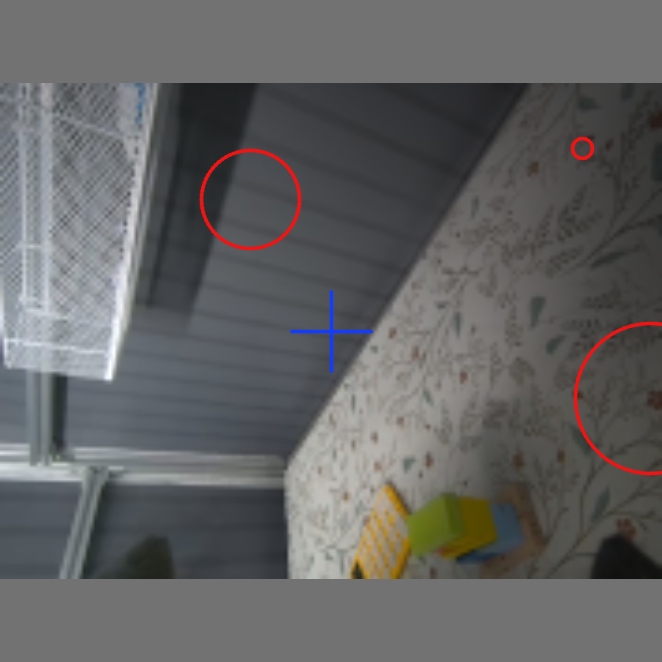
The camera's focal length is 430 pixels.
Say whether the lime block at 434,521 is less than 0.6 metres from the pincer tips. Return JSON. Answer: {"value": true}
